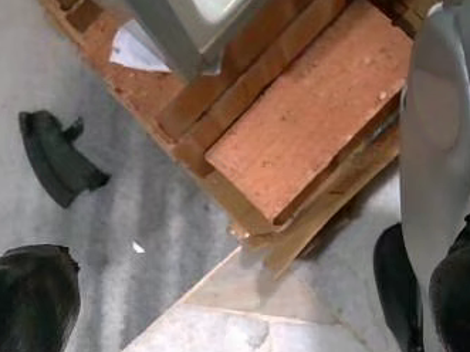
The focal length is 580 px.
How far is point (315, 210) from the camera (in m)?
0.529
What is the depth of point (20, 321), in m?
0.075
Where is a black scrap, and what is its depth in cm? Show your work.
Position in the image: (57, 154)
Edges: (40, 110), (81, 193)
Span in the image = sqrt((81 - 40)^2 + (193 - 110)^2) = 93 px
Real span ≈ 11.4 cm
Distance = focal length * real span / span in the image = 580 * 11.4 / 93 = 71.1 cm
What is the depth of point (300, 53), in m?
0.528
